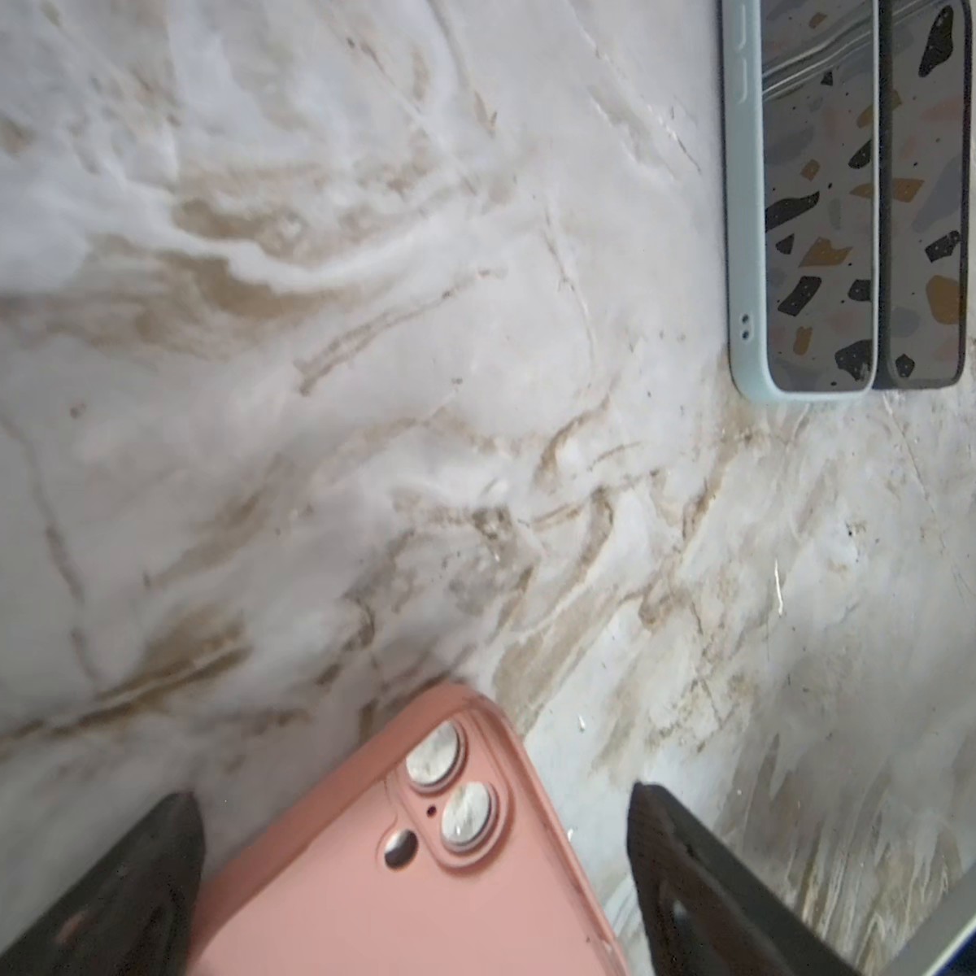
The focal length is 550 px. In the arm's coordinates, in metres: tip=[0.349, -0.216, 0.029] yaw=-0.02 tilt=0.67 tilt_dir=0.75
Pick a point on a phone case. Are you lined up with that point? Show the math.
Phone case: at (403, 879)
Where the gripper would land if lowered vertically: (359, 782)
Gap right in the picture ≈ 0.010 m
Gap up in the picture ≈ -0.023 m
Picture right, in the arm's axes = (cos(yaw), sin(yaw)) = (cos(-0.02), sin(-0.02)) = (1.000, -0.020)
Picture up, in the arm's axes = (-sin(yaw), cos(yaw)) = (0.020, 1.000)
Move = gap right × picture right + gap up × picture up = 0.010 × (1.000, -0.020) + (-0.023) × (0.020, 1.000) = (0.010, -0.023) m
Target = tip + move = (0.349, -0.216) + (0.010, -0.023) = (0.359, -0.239) m
Distance to move = √(0.010² + (-0.023)²) = 0.025 m
Lined up (within 0.02 m)? 0.025 ≥ 0.02, so no
